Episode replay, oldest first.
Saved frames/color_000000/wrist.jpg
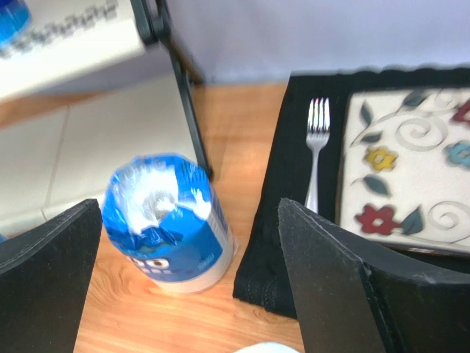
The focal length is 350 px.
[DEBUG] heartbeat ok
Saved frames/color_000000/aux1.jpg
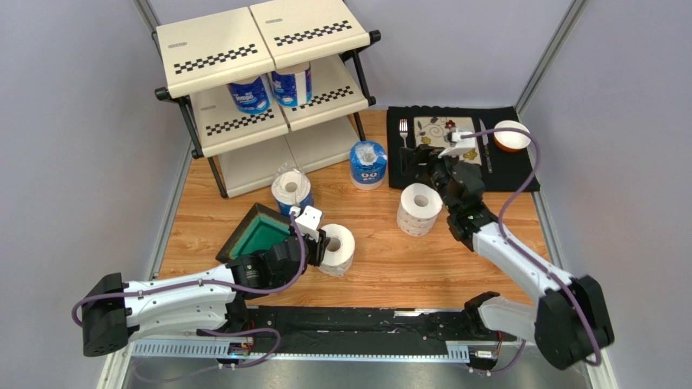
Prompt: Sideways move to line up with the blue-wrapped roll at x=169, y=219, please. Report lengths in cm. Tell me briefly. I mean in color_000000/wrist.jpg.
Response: 1.7 cm left, more or less.

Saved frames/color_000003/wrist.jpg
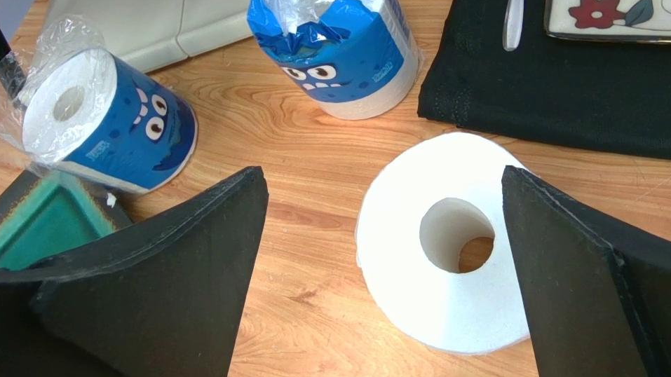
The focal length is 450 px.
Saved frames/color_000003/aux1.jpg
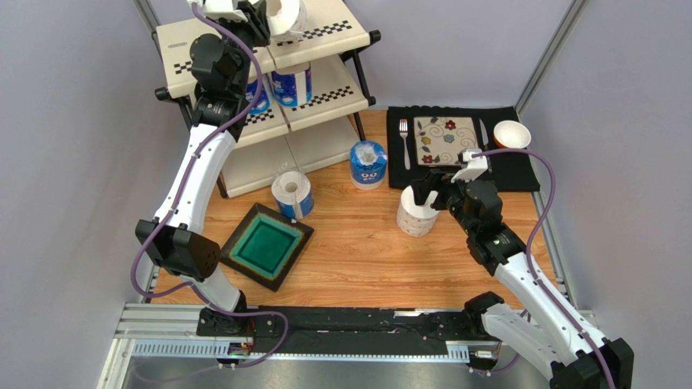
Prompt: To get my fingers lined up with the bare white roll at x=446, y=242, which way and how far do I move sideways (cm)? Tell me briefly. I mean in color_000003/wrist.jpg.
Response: Roughly 3.9 cm right for the bare white roll at x=446, y=242.

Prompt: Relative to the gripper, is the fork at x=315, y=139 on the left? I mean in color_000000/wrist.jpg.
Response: nope

